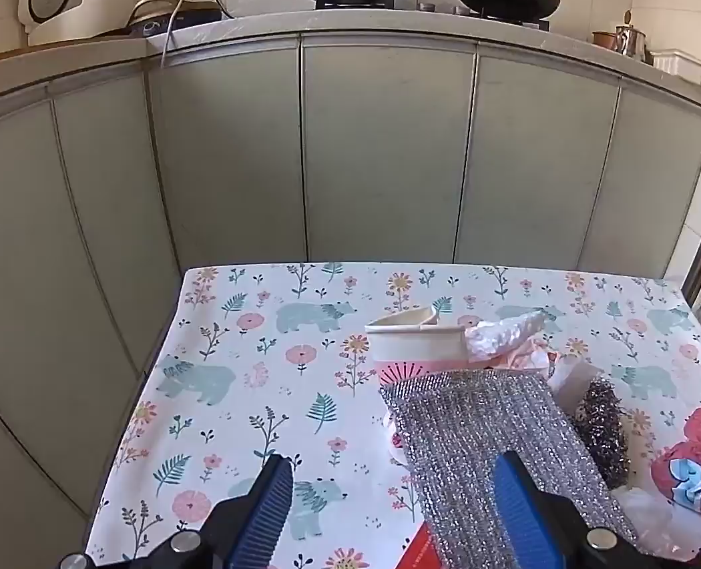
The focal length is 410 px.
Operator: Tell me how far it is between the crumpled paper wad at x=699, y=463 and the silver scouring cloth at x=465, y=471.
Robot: In the real scene, the crumpled paper wad at x=699, y=463 and the silver scouring cloth at x=465, y=471 are separated by 154 mm, point to point.
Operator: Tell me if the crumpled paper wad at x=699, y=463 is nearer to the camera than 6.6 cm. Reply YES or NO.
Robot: NO.
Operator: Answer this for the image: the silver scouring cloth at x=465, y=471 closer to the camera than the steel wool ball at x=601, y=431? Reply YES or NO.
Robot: YES.
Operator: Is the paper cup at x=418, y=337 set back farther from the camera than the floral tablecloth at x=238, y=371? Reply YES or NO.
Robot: NO.
